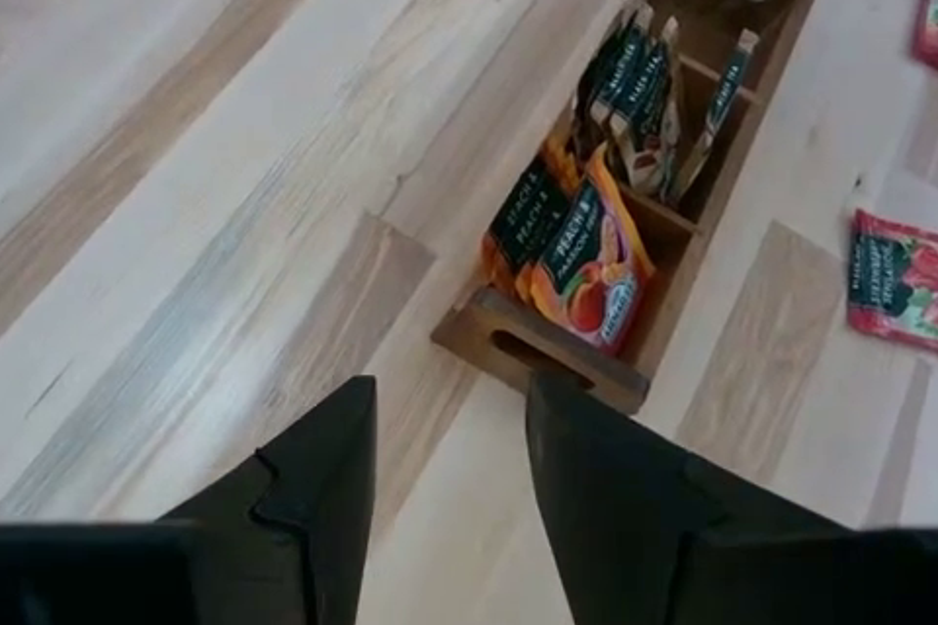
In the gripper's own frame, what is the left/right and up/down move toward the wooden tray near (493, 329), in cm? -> right by 2.3 centimetres, down by 3.4 centimetres
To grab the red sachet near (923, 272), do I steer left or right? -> right
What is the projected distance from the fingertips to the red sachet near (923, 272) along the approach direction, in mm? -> approximately 204 millimetres
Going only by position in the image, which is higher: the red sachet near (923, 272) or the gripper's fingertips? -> the red sachet near (923, 272)
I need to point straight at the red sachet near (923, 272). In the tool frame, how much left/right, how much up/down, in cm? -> right by 25.2 centimetres, down by 4.1 centimetres
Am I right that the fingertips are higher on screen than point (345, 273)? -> no
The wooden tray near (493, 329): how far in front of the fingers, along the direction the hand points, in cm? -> approximately 11.3 centimetres
